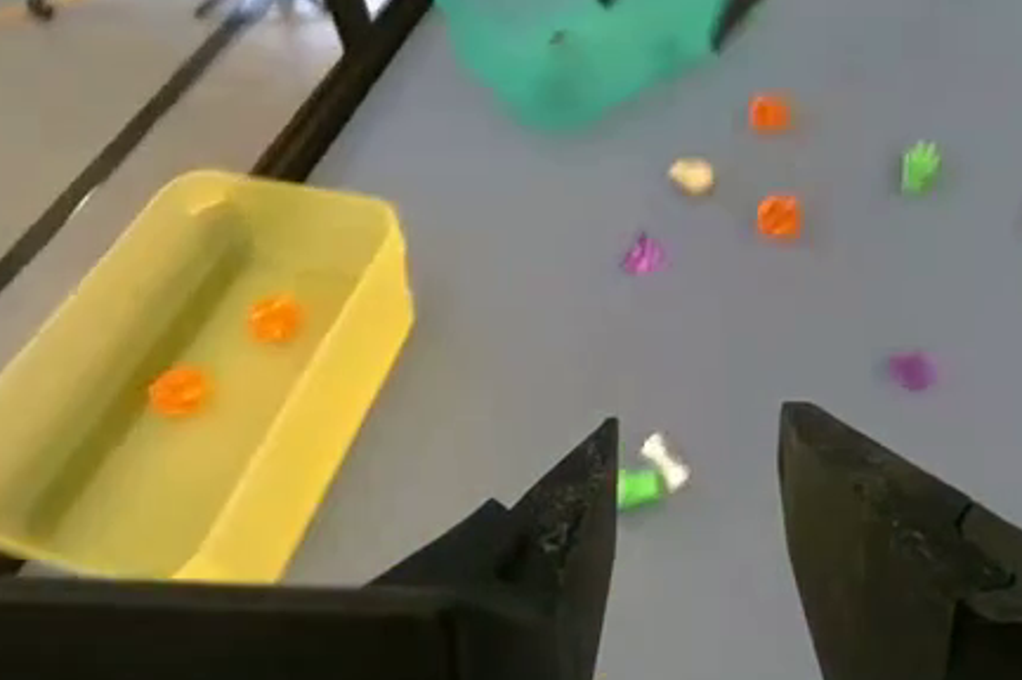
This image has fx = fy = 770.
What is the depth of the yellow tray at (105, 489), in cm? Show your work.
Physical span ≈ 13.7 cm
Edges: (55, 312), (339, 461)
Apparent span = √((339 - 55)² + (461 - 312)²) = 321 px
Distance from the camera = focal length · physical span / apparent span = 770 · 13.7 / 321 = 32.9 cm
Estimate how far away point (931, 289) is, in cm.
39.0
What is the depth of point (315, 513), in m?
0.337
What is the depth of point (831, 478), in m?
0.084
